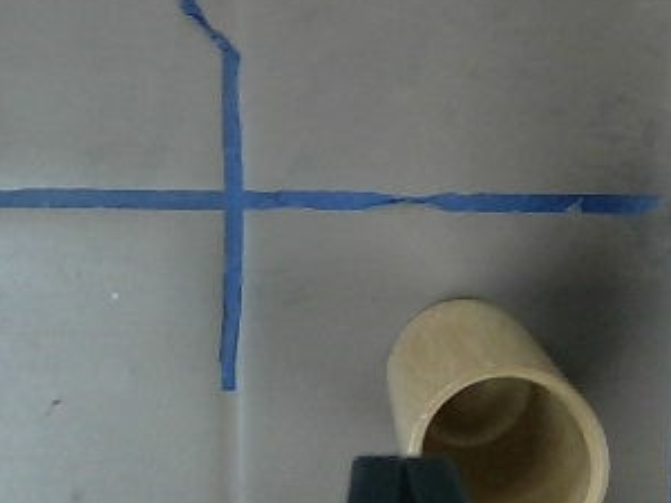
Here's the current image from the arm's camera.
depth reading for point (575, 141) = 52.8cm
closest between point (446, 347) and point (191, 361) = point (446, 347)
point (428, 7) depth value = 51.7cm
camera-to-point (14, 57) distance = 52.3cm
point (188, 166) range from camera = 53.2cm
